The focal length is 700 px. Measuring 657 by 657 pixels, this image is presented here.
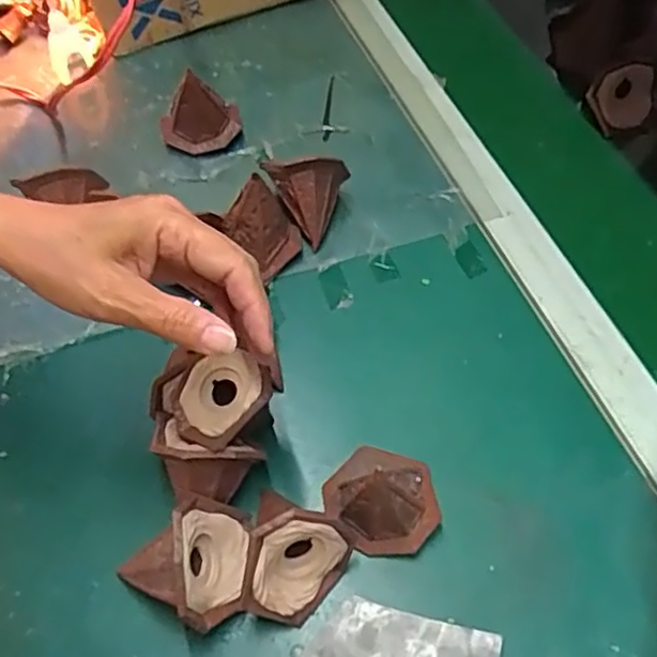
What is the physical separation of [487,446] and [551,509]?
52 mm

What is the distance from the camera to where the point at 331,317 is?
1.623ft

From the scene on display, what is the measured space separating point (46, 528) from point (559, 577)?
11.75 inches

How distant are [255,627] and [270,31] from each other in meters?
0.555

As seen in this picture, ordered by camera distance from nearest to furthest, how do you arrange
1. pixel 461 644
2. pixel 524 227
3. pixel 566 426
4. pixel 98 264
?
1. pixel 98 264
2. pixel 461 644
3. pixel 566 426
4. pixel 524 227

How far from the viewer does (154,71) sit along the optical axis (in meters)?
0.671

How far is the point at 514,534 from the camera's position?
1.328ft

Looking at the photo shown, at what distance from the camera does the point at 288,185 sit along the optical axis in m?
0.520

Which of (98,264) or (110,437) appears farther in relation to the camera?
(110,437)

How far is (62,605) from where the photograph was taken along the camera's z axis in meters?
0.388

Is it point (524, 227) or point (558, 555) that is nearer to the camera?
point (558, 555)

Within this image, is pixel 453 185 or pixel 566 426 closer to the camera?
pixel 566 426

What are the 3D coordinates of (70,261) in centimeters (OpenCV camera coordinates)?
(-11.6, -3.0, 31.3)

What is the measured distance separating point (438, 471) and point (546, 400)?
0.290 feet

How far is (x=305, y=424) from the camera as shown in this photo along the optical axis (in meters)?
0.449

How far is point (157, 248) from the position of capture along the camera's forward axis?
1.063 feet

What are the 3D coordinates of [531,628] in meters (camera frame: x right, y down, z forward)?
(0.110, 0.162, 0.377)

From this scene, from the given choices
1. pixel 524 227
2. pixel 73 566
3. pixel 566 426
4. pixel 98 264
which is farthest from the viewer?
pixel 524 227

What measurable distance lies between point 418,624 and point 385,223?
0.984ft

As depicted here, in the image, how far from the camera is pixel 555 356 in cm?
47.3

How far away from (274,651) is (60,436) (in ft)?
0.643

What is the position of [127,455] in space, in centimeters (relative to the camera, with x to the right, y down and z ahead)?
(-12.8, 8.1, 44.6)

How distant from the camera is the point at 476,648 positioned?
0.364m
